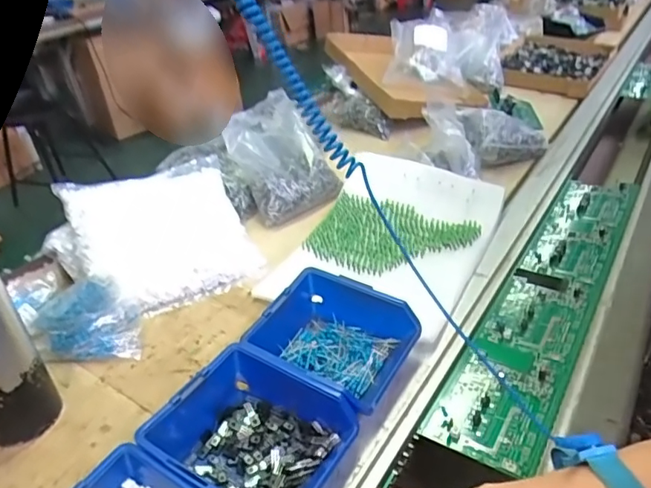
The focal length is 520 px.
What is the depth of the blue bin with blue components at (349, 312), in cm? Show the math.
Endpoints: (276, 298), (396, 372)
Physical size: about 13.4 cm
Apparent size = sqrt((396 - 276)^2 + (372 - 298)^2) = 141 px
Depth = focal length * physical size / apparent size = 520 * 13.4 / 141 = 49.4 cm
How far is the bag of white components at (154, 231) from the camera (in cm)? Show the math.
Endpoints: (44, 248), (242, 225)
Physical size: about 24.9 cm
Apparent size = sqrt((242 - 44)^2 + (248 - 225)^2) = 199 px
Depth = focal length * physical size / apparent size = 520 * 24.9 / 199 = 65.1 cm
